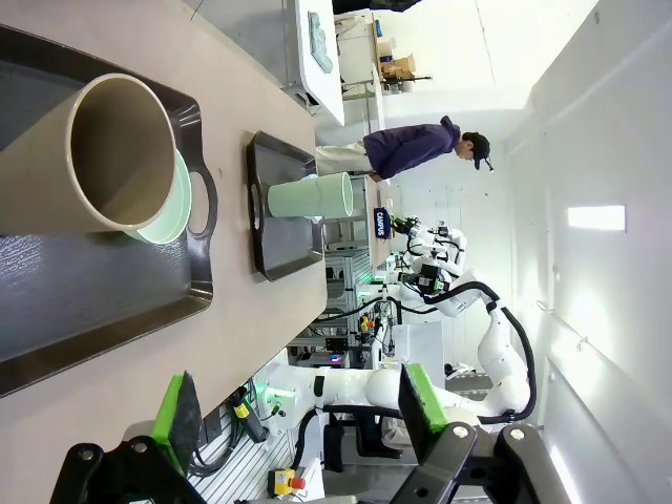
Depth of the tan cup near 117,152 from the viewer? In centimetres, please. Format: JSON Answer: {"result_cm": 22}
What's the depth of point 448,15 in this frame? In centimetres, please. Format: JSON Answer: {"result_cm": 408}
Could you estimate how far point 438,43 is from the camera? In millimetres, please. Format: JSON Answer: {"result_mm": 4223}
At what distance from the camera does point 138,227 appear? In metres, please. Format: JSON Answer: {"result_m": 0.19}
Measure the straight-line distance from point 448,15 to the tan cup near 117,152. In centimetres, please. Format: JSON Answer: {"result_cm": 525}
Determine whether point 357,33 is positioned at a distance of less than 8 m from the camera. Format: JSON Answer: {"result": true}
